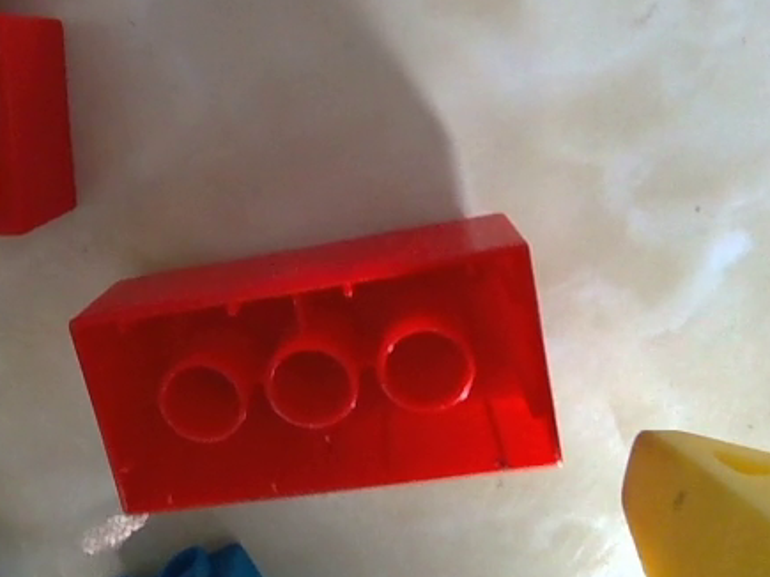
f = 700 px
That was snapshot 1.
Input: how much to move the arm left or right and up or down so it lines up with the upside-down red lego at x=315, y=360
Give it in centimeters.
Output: Right 0.3 cm / up 0.9 cm.
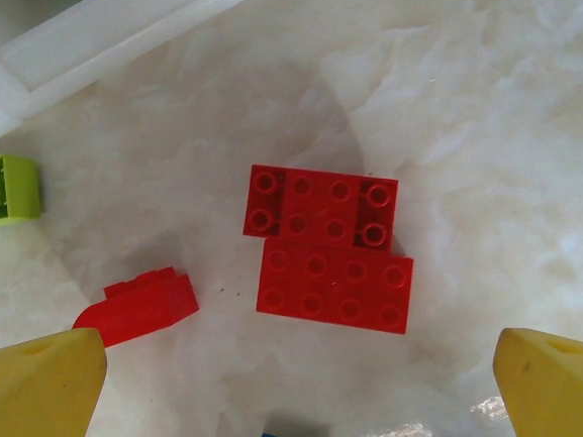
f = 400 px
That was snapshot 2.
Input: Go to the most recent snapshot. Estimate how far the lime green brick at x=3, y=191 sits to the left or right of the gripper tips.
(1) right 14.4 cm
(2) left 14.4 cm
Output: 2
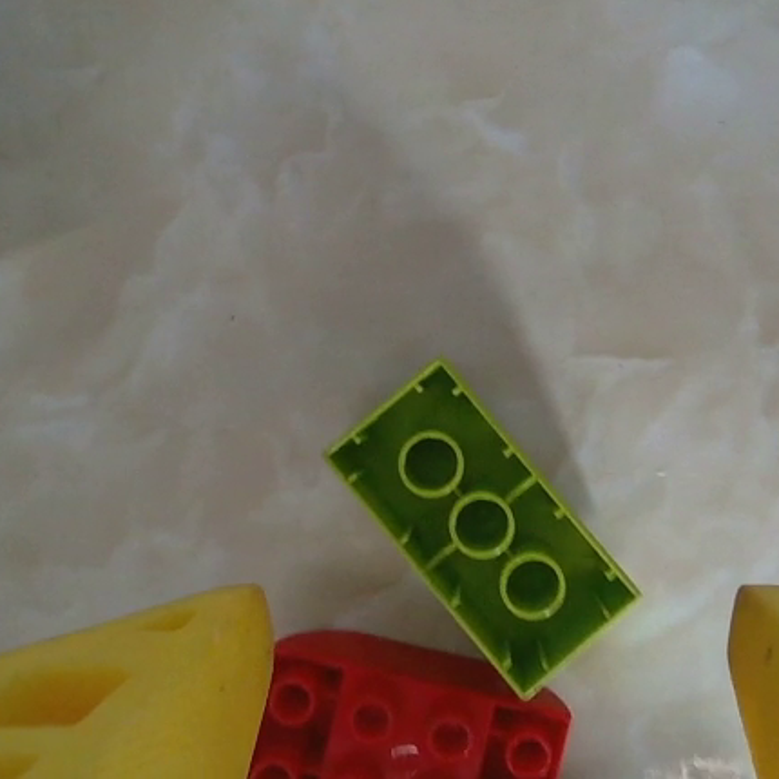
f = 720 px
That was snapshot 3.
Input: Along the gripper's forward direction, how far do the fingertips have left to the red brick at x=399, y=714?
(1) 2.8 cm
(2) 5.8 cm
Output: 1
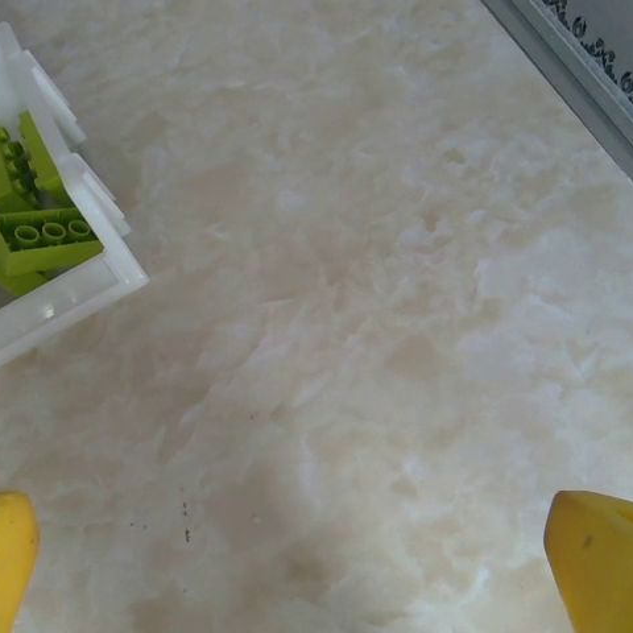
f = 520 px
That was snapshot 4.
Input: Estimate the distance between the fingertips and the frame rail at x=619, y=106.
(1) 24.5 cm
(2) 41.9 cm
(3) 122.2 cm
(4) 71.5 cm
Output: 2
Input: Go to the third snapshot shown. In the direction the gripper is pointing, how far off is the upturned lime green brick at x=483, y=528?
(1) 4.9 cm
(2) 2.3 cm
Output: 1
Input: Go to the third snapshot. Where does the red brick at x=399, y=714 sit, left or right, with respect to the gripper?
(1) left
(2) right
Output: 1
